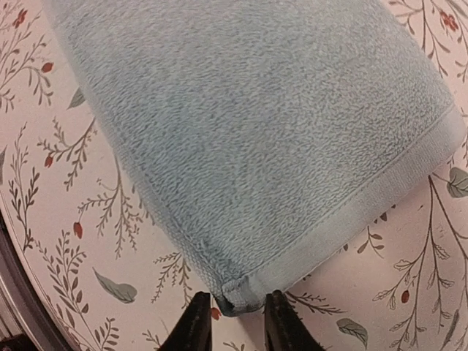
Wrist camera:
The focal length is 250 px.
what's the in-plane offset to the light blue towel at (267, 123) from the tool tip's line Correction is 0.012 metres to the right and 0.062 metres up.
With 0.019 metres more along my pointing direction, would I still be short of the light blue towel at (267, 123)? (Y/N) Y
